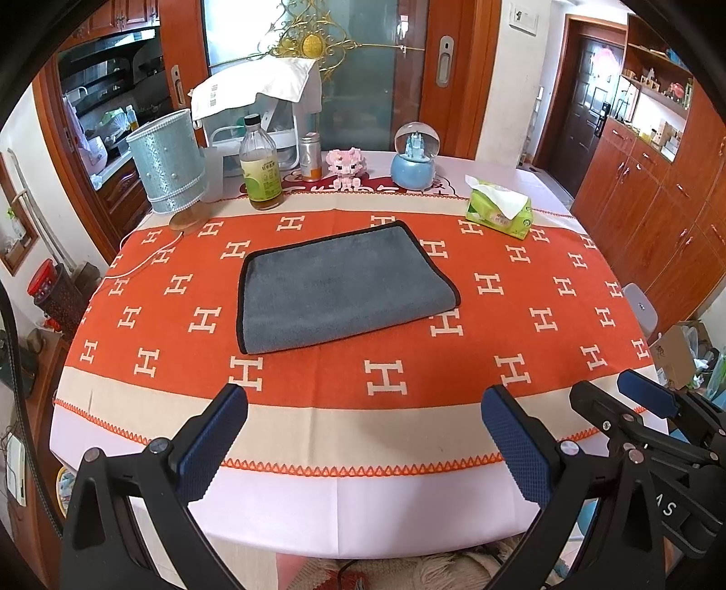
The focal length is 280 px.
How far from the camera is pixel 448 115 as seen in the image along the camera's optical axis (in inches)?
25.21

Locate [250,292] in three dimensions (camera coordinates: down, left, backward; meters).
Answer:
(-0.022, 0.163, -0.388)

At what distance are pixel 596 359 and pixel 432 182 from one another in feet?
1.727

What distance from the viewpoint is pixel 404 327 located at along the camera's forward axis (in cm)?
37.0

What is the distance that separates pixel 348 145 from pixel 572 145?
9.481ft

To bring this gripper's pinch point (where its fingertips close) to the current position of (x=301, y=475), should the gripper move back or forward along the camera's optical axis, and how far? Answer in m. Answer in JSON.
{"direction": "forward", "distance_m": 0.126}

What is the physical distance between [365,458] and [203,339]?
26.9 centimetres

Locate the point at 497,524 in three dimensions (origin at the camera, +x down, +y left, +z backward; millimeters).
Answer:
(244, -154, -215)

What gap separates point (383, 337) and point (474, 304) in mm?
152

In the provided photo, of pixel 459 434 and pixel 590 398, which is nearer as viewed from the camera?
pixel 590 398

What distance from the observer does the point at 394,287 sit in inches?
15.39

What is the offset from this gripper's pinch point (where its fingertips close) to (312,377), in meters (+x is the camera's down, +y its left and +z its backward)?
(0.050, 0.058, -0.195)

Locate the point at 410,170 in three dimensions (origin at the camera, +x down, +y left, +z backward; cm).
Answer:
(-29.6, -10.6, -54.6)

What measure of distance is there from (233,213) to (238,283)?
0.773ft

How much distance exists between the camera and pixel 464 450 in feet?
0.895

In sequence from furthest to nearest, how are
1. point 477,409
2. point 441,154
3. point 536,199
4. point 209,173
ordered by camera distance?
point 441,154 > point 536,199 > point 209,173 > point 477,409

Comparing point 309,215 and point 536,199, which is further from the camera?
point 536,199

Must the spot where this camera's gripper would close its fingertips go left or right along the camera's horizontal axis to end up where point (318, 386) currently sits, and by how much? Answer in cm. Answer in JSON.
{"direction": "left", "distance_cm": 5.0}

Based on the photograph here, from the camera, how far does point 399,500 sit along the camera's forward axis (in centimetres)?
24.2

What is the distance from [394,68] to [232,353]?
0.804 meters

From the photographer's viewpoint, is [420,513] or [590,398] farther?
[420,513]

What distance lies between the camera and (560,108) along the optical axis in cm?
189.8

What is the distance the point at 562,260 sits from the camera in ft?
1.535

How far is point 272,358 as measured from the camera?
339 mm

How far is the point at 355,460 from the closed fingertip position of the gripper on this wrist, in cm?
18.9

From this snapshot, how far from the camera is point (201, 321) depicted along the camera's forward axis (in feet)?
1.209

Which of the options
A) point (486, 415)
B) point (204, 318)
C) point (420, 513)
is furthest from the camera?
point (204, 318)
